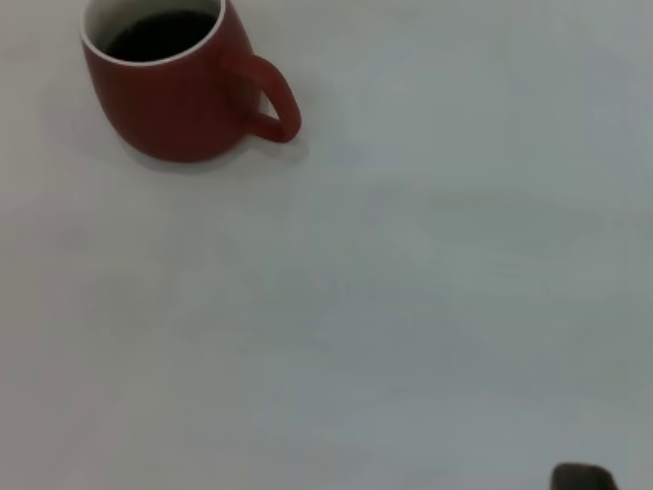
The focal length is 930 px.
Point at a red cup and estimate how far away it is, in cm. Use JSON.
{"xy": [172, 97], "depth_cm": 51.7}
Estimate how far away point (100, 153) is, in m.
0.578
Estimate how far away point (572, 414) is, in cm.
49.8
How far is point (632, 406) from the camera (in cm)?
50.1
